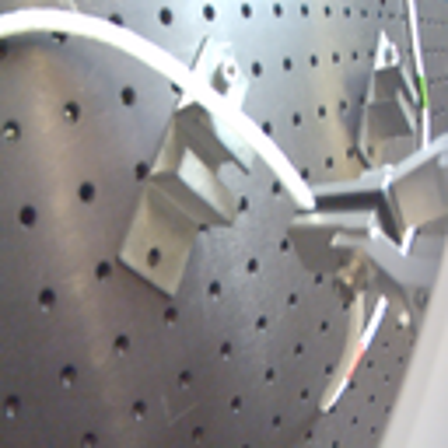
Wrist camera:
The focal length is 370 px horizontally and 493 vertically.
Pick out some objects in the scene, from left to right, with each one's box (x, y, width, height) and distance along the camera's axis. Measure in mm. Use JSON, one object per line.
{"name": "metal bracket", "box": [119, 38, 137, 256], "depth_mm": 139}
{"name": "metal bracket", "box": [357, 32, 63, 132], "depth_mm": 230}

